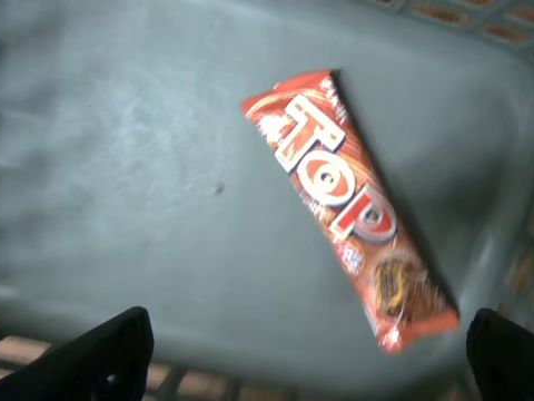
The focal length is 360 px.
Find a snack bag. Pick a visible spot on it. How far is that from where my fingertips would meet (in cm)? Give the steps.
Where the fingertips would meet: pixel (303, 329), depth ≈ 9.5 cm
Snack bag: pixel (298, 116), depth ≈ 18.8 cm
Ahead = object depth - fingertip depth = 18.8 - 9.5 = 9.3 cm
Right of the fingertips ≈ -0.4 cm
Down from the fingertips ≈ -7.8 cm
Straight-line distance = √(ahead² + right² + down²) = √(9.3² + (-0.4)² + (-7.8)²) = 12.1 cm
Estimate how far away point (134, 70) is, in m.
0.197
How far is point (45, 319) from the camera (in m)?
0.225
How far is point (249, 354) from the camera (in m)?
0.233
